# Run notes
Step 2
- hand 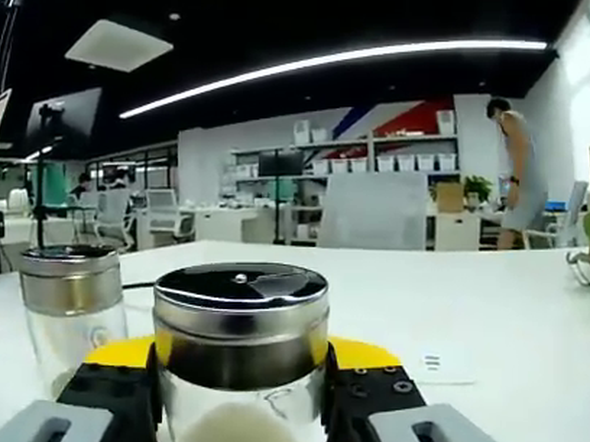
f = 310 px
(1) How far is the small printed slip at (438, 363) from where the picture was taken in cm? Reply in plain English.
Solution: About 23.4 cm from the camera.
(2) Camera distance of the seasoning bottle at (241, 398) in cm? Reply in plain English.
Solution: I'd estimate 6.9 cm.
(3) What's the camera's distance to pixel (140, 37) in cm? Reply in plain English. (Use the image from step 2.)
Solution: 234.3 cm or so.
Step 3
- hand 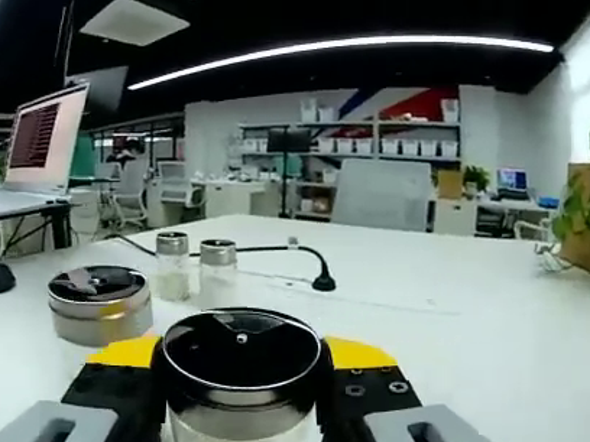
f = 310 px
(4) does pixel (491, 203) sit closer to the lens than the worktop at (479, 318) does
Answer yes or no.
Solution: No.
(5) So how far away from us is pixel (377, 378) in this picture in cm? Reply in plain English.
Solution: That's 7.8 cm.
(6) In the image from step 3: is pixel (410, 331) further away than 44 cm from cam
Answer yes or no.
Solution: No.
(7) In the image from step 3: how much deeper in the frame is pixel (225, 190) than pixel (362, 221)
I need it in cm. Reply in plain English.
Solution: Depth difference is 211.8 cm.
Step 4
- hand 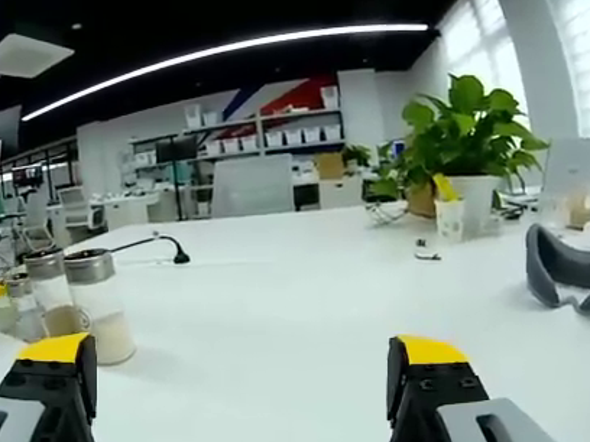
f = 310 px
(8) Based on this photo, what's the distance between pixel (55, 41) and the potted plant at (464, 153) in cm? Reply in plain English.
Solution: That's roughly 356.9 cm.
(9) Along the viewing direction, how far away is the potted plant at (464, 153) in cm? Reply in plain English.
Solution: It's roughly 58.8 cm from the lens.
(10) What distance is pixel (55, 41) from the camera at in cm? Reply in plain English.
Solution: I'd estimate 200.5 cm.
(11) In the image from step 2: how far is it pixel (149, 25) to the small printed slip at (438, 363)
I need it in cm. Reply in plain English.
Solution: Straight line: 329.9 cm.
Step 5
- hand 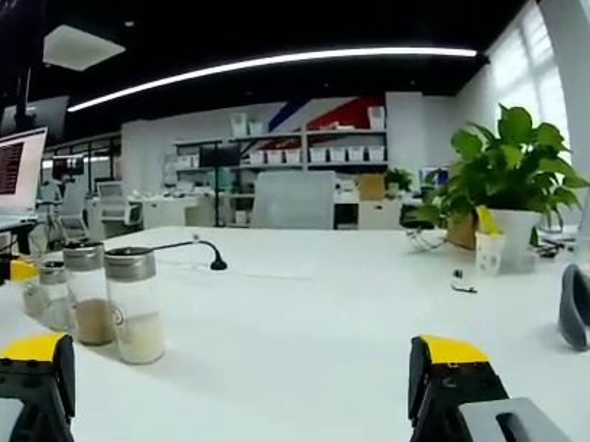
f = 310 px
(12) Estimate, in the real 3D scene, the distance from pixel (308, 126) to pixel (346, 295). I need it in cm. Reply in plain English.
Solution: roughly 513.7 cm
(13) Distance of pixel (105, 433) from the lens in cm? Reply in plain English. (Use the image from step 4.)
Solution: 16.2 cm, roughly.
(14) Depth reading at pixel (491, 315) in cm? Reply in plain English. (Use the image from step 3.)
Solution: The camera is 35.1 cm from pixel (491, 315).
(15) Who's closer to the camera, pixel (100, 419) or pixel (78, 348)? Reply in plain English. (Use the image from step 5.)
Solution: Pretty sure it's pixel (100, 419).
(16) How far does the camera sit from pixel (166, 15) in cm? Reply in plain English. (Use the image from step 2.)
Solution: Around 223.9 cm.
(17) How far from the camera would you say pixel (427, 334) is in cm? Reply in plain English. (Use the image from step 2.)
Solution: Depth: 29.6 cm.
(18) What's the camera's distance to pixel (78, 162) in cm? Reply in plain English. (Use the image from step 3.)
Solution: 152.0 cm or so.
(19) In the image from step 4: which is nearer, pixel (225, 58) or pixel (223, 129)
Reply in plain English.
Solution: Pixel (225, 58) sits closer.
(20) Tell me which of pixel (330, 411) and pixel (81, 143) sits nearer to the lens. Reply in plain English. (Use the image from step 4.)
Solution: Pixel (330, 411) is nearer.
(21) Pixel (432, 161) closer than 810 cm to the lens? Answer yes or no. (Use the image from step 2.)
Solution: Yes.
